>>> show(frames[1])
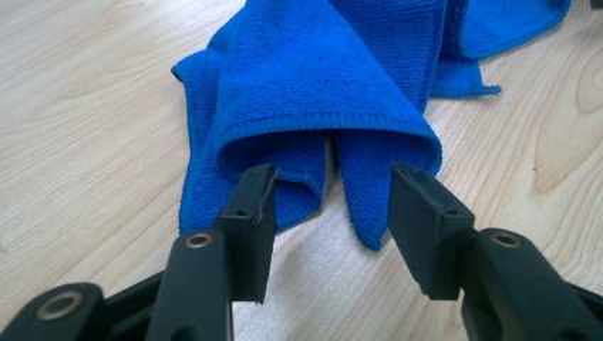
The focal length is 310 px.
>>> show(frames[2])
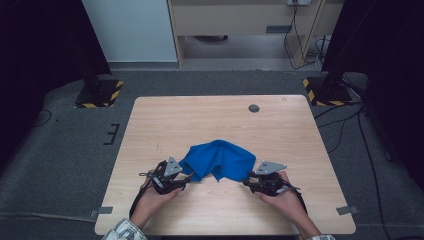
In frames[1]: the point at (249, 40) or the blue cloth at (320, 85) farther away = point at (249, 40)
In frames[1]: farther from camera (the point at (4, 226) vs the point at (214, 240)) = point at (4, 226)
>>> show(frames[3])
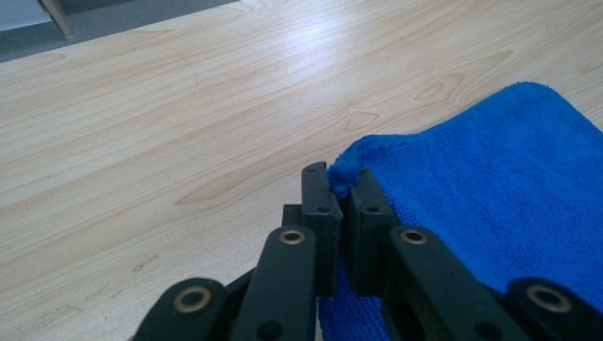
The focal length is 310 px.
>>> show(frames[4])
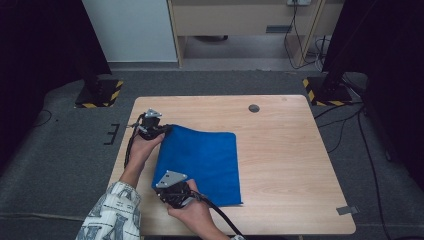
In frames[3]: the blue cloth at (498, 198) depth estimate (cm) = 20.4
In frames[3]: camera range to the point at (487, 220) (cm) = 19.5
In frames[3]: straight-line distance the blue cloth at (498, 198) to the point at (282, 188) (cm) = 14.3
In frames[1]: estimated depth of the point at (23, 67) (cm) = 20.9
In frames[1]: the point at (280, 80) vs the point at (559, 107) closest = point at (280, 80)
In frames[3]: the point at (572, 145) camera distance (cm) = 23.0
